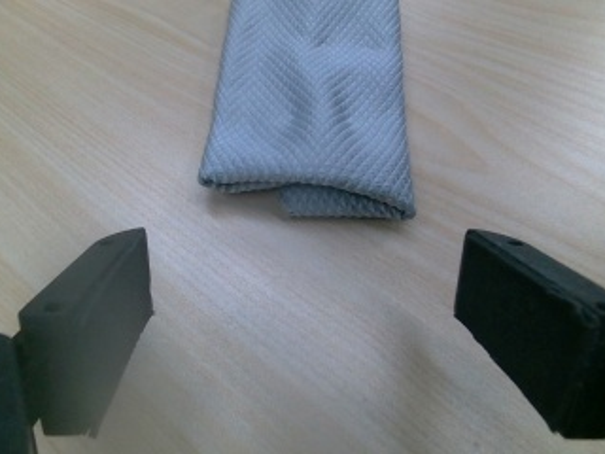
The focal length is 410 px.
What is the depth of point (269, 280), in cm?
12.9
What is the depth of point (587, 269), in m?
0.130
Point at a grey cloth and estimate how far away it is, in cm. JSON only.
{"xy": [307, 137], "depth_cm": 13.7}
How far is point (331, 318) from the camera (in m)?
0.123
